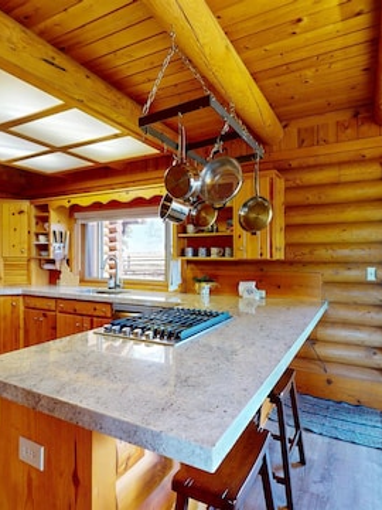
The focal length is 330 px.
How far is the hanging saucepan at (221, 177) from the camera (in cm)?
187.8
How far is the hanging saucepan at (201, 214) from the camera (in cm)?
251.6
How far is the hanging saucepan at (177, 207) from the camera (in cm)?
225.0
